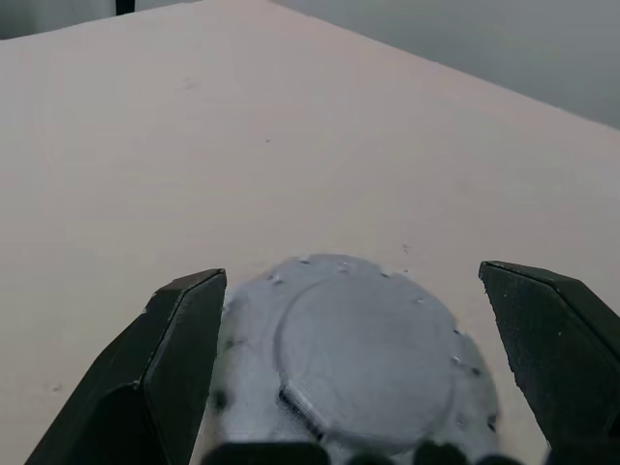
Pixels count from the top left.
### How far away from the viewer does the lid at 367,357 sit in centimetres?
Approximately 9.6 centimetres

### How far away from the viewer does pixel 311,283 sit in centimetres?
Approximately 11.3 centimetres

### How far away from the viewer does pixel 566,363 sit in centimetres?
Approximately 7.0 centimetres

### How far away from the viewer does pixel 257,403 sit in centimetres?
Approximately 8.7 centimetres

